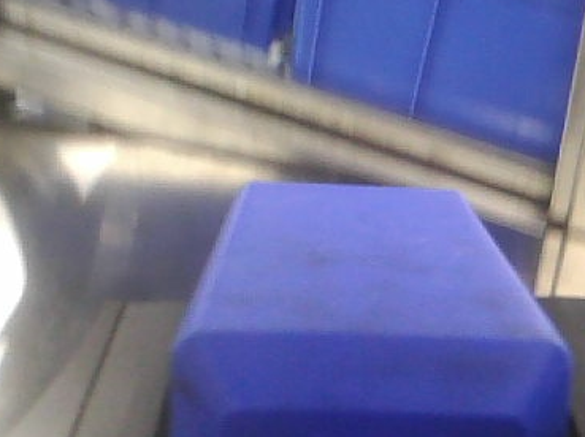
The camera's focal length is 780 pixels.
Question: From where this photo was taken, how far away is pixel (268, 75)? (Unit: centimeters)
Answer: 67.9 cm

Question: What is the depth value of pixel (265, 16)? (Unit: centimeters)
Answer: 74.1 cm

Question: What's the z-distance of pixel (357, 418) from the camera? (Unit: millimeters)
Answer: 79 mm

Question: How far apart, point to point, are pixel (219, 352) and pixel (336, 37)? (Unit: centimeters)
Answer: 60.1 cm

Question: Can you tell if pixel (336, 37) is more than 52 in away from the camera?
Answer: No

